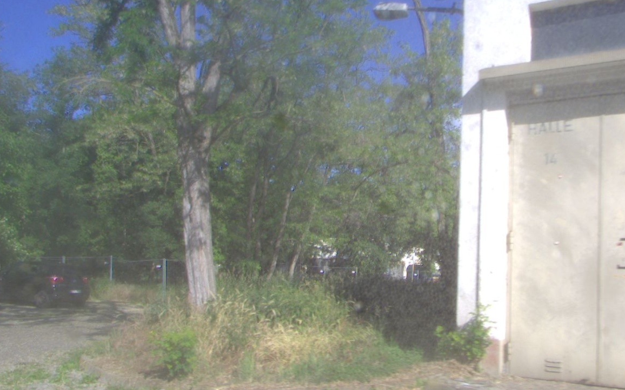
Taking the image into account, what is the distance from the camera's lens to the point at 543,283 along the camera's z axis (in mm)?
6694

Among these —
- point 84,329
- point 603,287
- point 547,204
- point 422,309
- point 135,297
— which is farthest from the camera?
point 135,297

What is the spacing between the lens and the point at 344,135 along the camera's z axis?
30.4 ft

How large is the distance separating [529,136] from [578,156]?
2.21 feet

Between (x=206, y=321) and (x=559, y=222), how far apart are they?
5.19 metres

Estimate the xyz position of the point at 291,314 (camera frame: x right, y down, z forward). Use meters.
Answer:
(-0.34, 1.88, 8.56)

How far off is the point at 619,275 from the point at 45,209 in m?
40.2

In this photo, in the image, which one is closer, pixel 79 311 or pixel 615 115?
pixel 615 115

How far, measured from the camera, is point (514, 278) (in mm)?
6906

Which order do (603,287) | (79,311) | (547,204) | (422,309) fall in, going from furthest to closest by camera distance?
1. (79,311)
2. (422,309)
3. (547,204)
4. (603,287)

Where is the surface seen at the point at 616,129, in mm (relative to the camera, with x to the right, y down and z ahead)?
(3776, -782, 6523)

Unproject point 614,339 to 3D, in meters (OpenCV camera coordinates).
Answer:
(3.70, 1.69, 6.15)

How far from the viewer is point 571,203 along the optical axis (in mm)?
6682

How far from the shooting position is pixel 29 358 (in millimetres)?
9006

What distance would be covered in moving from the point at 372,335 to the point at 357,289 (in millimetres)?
3757

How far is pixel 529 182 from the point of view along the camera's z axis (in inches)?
275

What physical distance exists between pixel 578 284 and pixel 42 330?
11888 mm

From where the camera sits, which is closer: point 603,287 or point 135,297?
point 603,287

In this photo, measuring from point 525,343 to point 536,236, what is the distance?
1.36m

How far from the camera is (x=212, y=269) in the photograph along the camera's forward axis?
935cm

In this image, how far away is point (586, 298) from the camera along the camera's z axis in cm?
641

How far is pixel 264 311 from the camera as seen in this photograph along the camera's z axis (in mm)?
8173

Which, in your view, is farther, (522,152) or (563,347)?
(522,152)
